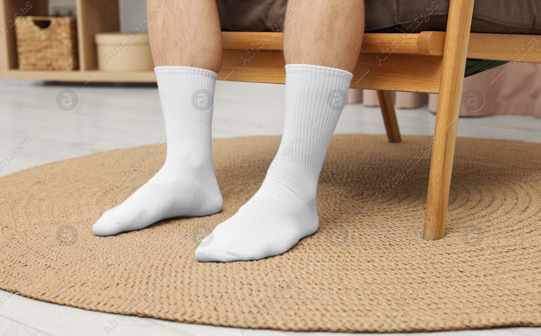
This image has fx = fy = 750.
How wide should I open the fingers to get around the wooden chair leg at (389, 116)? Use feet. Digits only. 0.1
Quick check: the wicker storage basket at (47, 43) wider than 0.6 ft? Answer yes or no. Yes.
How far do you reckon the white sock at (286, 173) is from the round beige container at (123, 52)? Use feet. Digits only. 6.6
